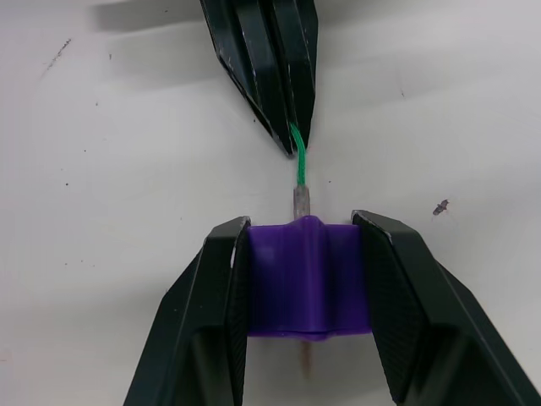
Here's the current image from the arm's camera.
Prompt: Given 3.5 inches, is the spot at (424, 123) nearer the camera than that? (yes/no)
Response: No

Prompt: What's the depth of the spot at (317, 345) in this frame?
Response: Approximately 3.7 inches

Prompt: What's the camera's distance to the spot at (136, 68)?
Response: Approximately 4.8 inches

